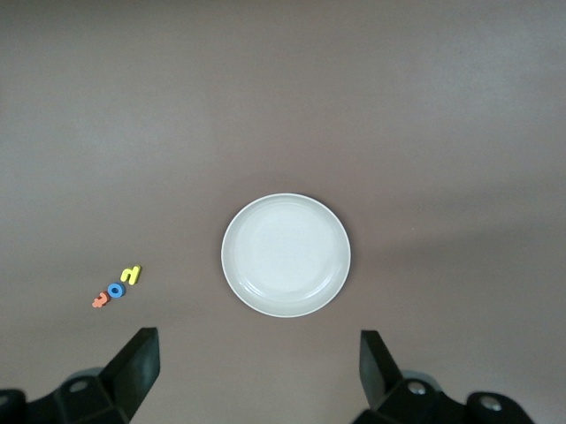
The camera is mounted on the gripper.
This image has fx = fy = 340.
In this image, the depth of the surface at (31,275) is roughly 56.9 cm.
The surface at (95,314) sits 57.8 cm from the camera.
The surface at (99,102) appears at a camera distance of 51.5 cm.
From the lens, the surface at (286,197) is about 51.9 cm away.
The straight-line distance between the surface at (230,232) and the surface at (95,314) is 28.3 cm.
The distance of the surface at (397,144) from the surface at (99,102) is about 45.4 cm.
